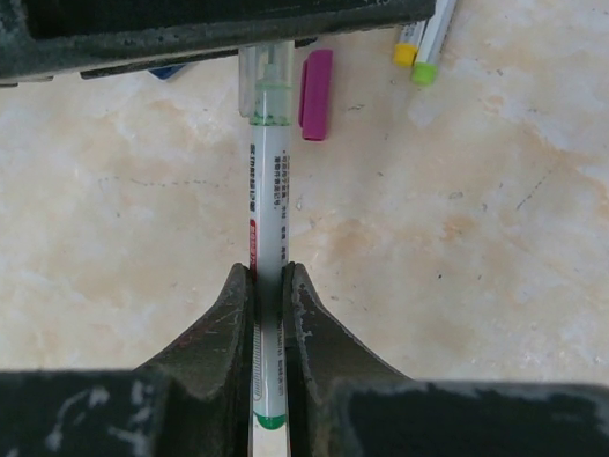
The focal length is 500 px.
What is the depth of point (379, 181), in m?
0.23
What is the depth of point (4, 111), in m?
0.28
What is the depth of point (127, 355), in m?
0.26
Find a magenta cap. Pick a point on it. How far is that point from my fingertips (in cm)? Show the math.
Where the fingertips would meet: pixel (274, 275), depth ≈ 14.9 cm
Magenta cap: pixel (317, 72), depth ≈ 23.1 cm
Ahead = object depth - fingertip depth = 23.1 - 14.9 = 8.2 cm
Right of the fingertips ≈ 1.7 cm
Down from the fingertips ≈ -8.2 cm
Straight-line distance = √(ahead² + right² + down²) = √(8.2² + 1.7² + (-8.2)²) = 11.7 cm
